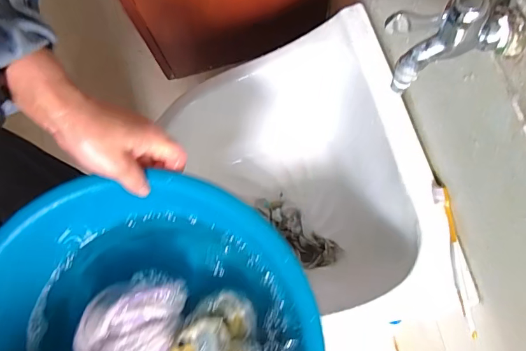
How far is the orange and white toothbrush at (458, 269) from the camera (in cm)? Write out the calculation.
Edge pixels: (433, 182), (477, 335)
Physical size across the view ~ 18.6 cm
Apparent size = sqrt((477 - 433)**2 + (335 - 182)**2) = 159 px
Focal length ~ 410 px
Depth = focal length * physical size / apparent size = 410 * 18.6 / 159 = 48.0 cm
